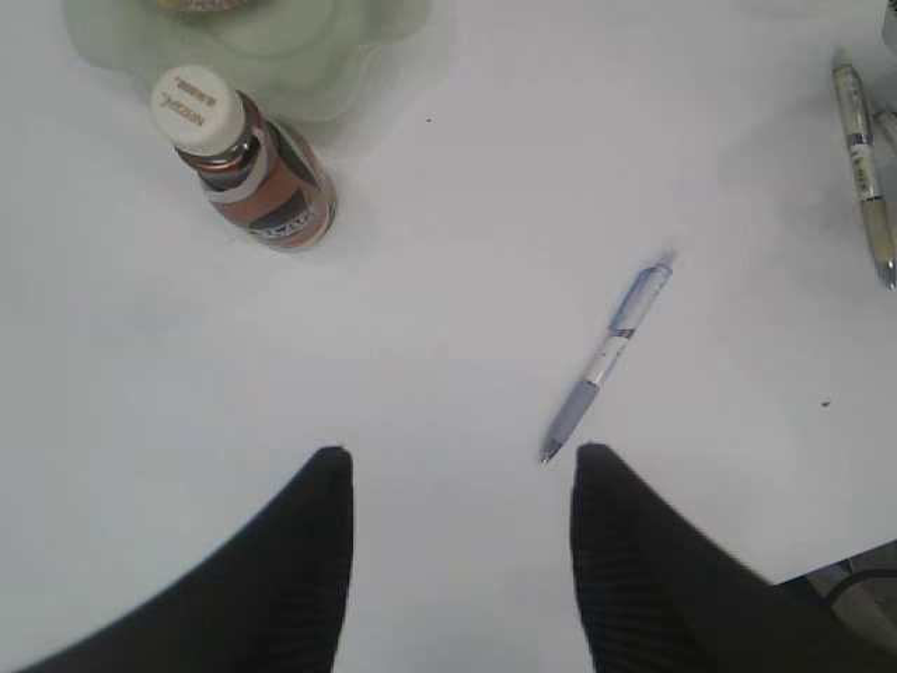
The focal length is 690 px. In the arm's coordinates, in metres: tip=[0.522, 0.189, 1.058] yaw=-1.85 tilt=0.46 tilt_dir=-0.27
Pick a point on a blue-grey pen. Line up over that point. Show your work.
Blue-grey pen: at (652, 279)
Where the gripper would land: (458, 411)
Offset right in the picture ≈ 0.115 m
Offset up in the picture ≈ 0.080 m
Picture right, in the arm's axes = (cos(yaw), sin(yaw)) = (cos(-1.85), sin(-1.85)) = (-0.276, -0.961)
Picture up, in the arm's axes = (-sin(yaw), cos(yaw)) = (0.961, -0.276)
Move = offset right × picture right + offset up × picture up = 0.115 × (-0.276, -0.961) + 0.080 × (0.961, -0.276) = (0.045, -0.133) m
Target = tip + move = (0.522, 0.189) + (0.045, -0.133) = (0.567, 0.056) m
Distance to move = √(0.045² + (-0.133)²) = 0.140 m
Lined up before moving (within 0.02 m)? 0.140 ≥ 0.02, so no
